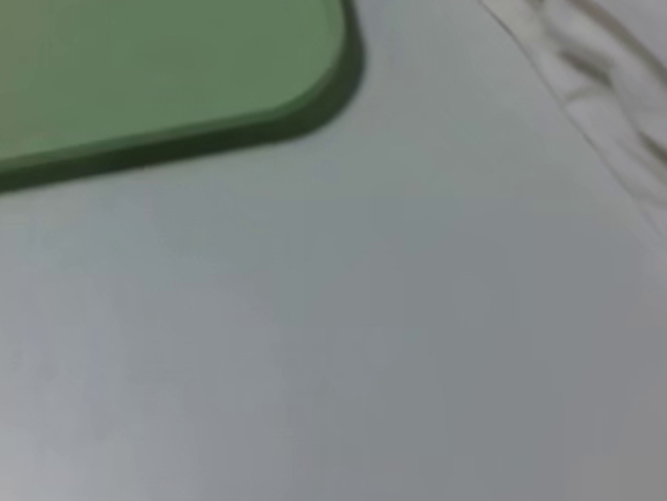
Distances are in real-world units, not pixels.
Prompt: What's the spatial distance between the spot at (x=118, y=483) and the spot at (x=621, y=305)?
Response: Around 15.2 cm.

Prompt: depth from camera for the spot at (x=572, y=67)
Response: Around 39.3 cm.

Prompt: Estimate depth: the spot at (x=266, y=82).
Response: Around 39.5 cm.

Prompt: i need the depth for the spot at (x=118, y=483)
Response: Around 34.5 cm.

